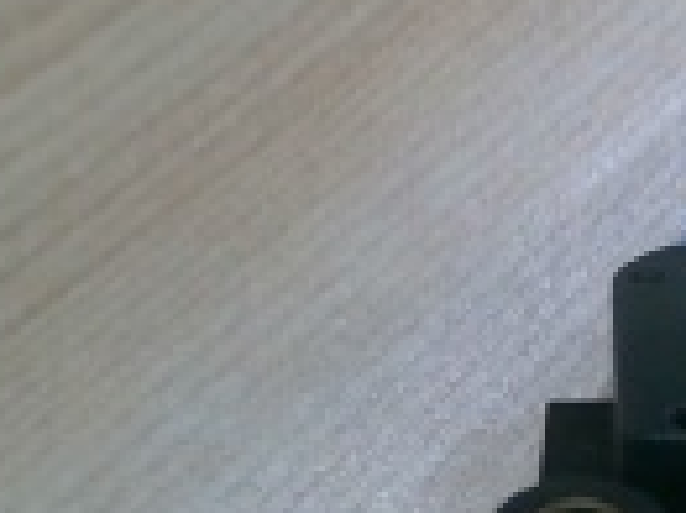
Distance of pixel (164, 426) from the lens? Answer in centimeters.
I'd estimate 12 cm.
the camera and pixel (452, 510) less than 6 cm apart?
No.
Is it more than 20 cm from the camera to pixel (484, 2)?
No.
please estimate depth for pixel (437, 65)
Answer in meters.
Somewhere near 0.13 m.
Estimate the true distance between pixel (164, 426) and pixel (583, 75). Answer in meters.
Roughly 0.06 m.
